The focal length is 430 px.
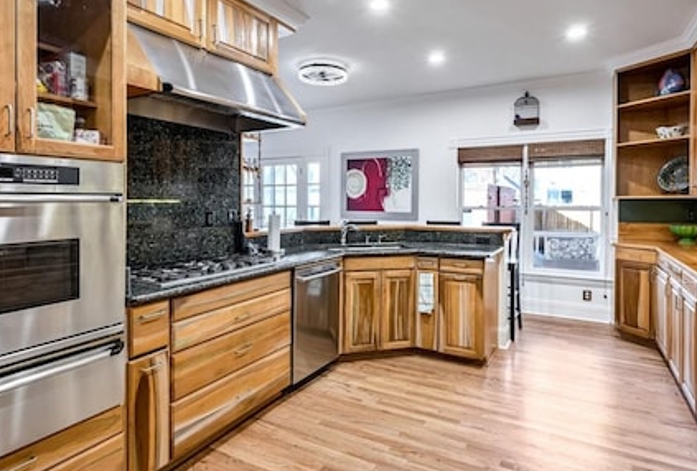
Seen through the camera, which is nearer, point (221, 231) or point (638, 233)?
point (221, 231)

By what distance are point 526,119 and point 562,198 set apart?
105cm

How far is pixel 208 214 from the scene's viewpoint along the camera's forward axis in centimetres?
307

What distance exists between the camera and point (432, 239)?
418cm

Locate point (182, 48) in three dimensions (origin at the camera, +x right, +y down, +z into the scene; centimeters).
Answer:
(-94, -106, 238)

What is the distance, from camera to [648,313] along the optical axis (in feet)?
12.9

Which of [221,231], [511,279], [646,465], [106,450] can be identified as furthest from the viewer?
[511,279]

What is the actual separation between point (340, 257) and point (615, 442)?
2111 millimetres

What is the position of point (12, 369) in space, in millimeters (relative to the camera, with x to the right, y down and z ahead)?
(-1178, 464, 1575)

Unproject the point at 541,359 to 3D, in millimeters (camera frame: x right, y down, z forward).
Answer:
(1637, 1039, 3688)

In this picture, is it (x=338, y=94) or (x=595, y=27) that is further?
(x=338, y=94)

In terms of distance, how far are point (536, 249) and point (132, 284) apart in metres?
4.59

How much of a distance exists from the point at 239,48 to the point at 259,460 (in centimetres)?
248

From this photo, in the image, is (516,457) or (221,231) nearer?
(516,457)

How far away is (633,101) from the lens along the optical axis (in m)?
4.37

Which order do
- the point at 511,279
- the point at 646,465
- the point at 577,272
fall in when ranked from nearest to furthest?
the point at 646,465 → the point at 511,279 → the point at 577,272

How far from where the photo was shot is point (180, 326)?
217 cm

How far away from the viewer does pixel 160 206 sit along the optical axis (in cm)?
276

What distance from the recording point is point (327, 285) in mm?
3362

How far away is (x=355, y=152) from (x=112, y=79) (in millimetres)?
4732

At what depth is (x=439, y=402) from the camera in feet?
9.58

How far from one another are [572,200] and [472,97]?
1.79 m

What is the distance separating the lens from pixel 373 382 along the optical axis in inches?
128
